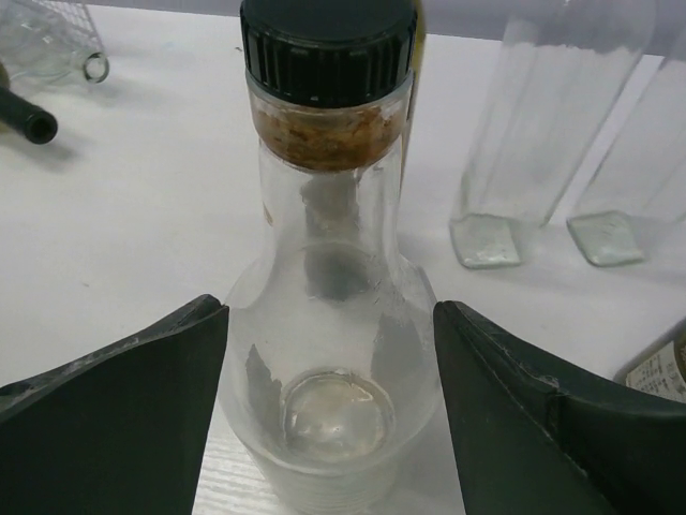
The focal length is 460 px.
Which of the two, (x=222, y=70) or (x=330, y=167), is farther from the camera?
(x=222, y=70)

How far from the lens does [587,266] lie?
35.4 cm

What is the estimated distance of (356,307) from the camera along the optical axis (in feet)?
0.404

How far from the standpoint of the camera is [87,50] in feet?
1.662

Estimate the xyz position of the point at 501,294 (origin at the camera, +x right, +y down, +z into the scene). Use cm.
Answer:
(11.5, 2.7, 33.8)

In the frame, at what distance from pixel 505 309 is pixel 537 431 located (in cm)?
26.5

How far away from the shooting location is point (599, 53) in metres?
0.218

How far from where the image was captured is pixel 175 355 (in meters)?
0.098

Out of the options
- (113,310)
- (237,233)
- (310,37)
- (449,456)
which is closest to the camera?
(310,37)

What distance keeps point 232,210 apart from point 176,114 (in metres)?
0.144

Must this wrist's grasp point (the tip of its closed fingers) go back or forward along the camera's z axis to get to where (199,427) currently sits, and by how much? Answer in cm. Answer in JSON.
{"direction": "back", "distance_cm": 3.3}

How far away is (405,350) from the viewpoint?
0.455 ft

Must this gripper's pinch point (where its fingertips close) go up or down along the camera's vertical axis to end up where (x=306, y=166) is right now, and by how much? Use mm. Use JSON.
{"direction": "up", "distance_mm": 34}

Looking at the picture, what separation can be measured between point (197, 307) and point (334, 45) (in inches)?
3.52

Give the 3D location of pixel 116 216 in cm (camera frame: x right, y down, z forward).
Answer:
(-18.5, -3.4, 37.4)

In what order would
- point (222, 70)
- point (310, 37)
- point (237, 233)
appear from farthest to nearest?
point (222, 70)
point (237, 233)
point (310, 37)

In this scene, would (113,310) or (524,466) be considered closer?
(524,466)

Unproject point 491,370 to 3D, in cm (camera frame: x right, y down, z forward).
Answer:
(3.2, 2.4, 10.0)

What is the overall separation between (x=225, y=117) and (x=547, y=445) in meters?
0.435

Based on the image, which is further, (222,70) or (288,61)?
(222,70)

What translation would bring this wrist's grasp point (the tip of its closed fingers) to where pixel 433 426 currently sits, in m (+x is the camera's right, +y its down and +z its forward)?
(0.059, 0.085, 0.133)

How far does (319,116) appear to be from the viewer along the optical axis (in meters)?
0.075

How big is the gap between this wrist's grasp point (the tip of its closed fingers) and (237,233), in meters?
0.234

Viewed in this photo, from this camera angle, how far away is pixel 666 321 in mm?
327

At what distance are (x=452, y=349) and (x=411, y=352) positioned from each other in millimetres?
16

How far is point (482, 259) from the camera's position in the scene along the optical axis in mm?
353
